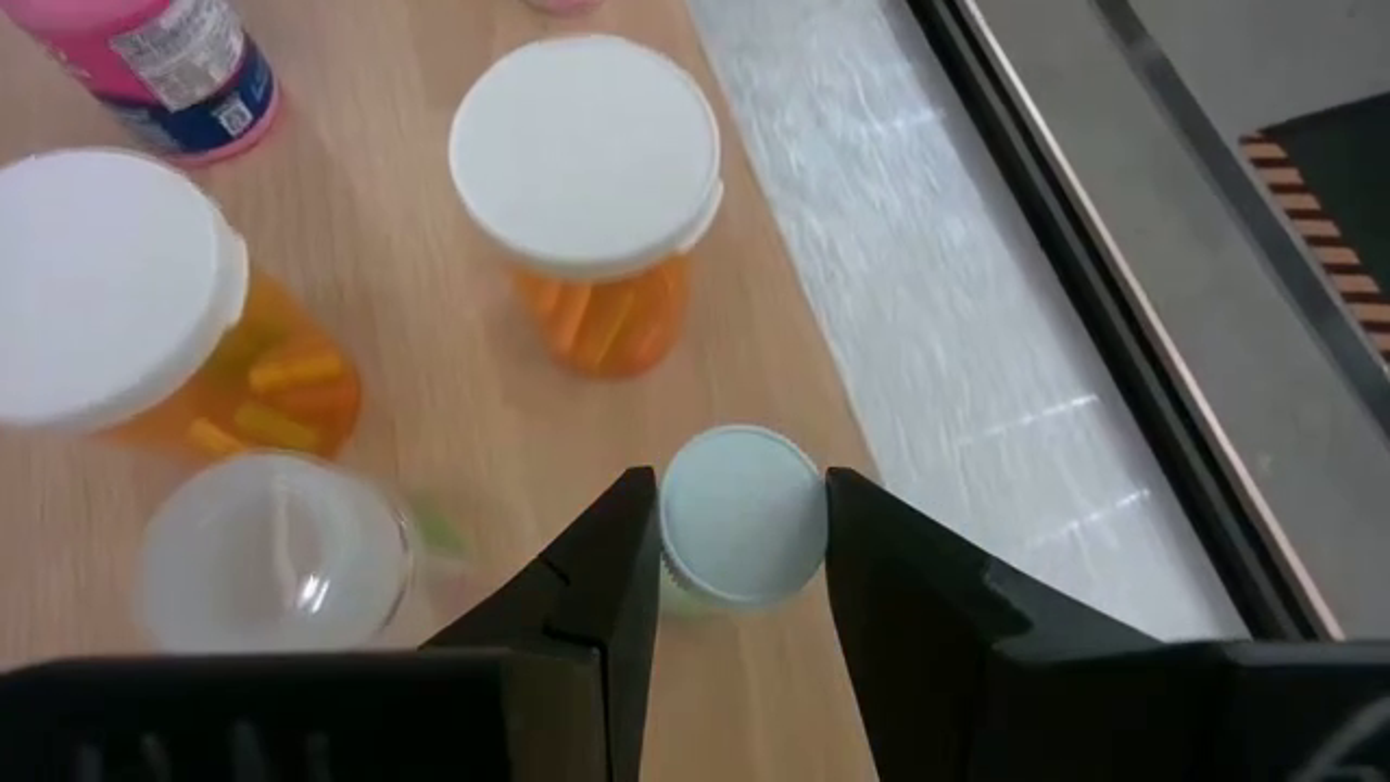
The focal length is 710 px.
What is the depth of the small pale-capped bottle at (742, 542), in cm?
10.3
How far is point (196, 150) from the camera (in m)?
0.182
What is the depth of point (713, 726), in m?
0.148
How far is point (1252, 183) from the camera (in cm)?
143.2
